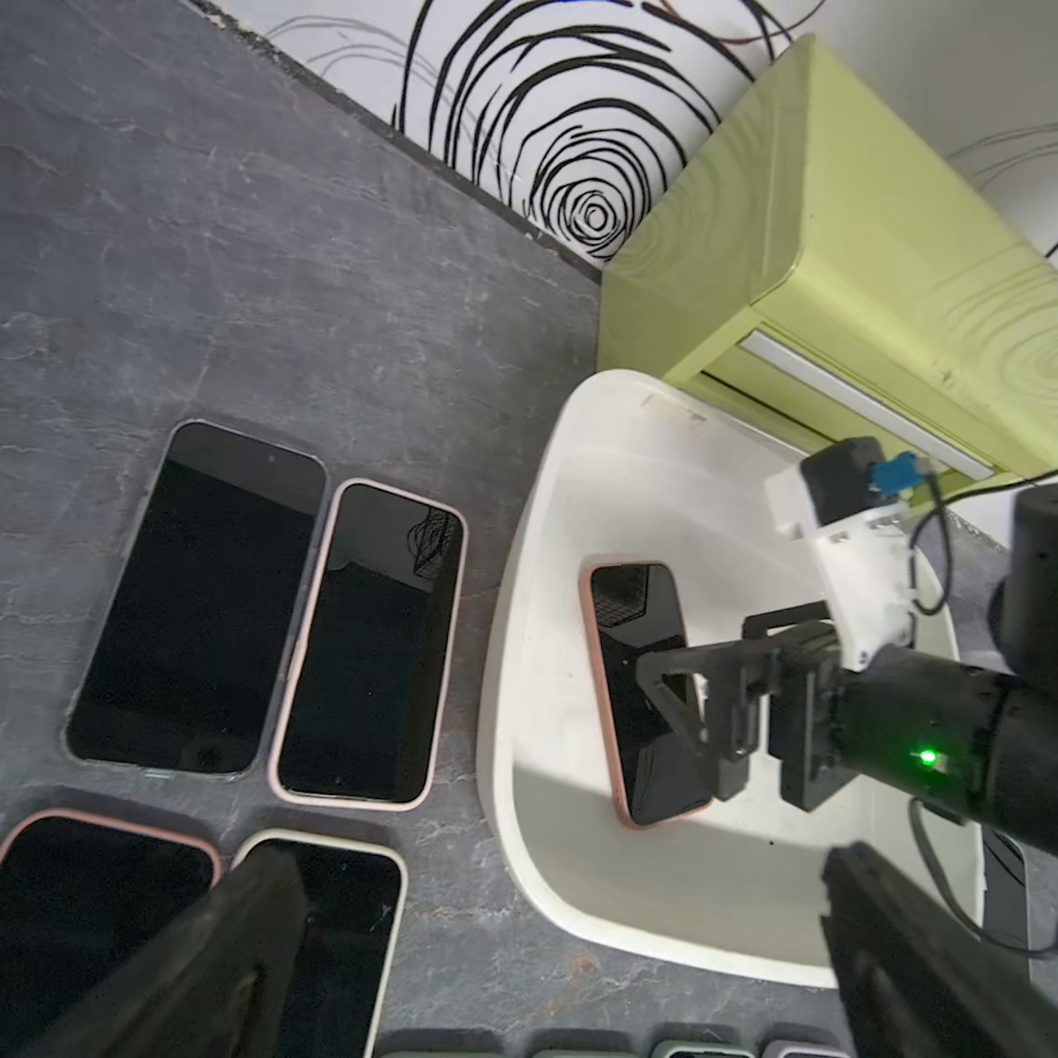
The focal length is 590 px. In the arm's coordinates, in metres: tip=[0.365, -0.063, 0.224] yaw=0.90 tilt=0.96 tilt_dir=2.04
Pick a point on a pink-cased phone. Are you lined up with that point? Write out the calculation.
Pink-cased phone: pixel (55, 813)
Where the gripper would land if lowered straight down: (316, 812)
Error right in the image: about -0.095 m
Error up in the image: about 0.002 m
Image right, in the arm's axes = (cos(yaw), sin(yaw)) = (cos(0.90), sin(0.90)) = (0.622, 0.783)
Image up, in the arm's axes = (-sin(yaw), cos(yaw)) = (-0.783, 0.622)
Move = error right * image right + error up * image up = -0.095 * (0.622, 0.783) + 0.002 * (-0.783, 0.622) = (-0.061, -0.073) m
New position = tip + move = (0.365, -0.063) + (-0.061, -0.073) = (0.304, -0.136) m
Length of the move = sqrt((-0.061)^2 + (-0.073)^2) = 0.095 m
Lined up (within 0.02 m)? 0.095 >= 0.02, so no
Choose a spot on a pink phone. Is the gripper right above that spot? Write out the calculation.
Pink phone: pixel (630, 607)
Where the gripper would land if lowered straight down: (316, 812)
Error right in the image: about 0.176 m
Error up in the image: about 0.109 m
Image right, in the arm's axes = (cos(yaw), sin(yaw)) = (cos(0.90), sin(0.90)) = (0.622, 0.783)
Image up, in the arm's axes = (-sin(yaw), cos(yaw)) = (-0.783, 0.622)
Move = error right * image right + error up * image up = 0.176 * (0.622, 0.783) + 0.109 * (-0.783, 0.622) = (0.024, 0.206) m
New position = tip + move = (0.365, -0.063) + (0.024, 0.206) = (0.389, 0.143) m
Length of the move = sqrt(0.024^2 + 0.206^2) = 0.207 m
Lined up (within 0.02 m)? 0.207 >= 0.02, so no
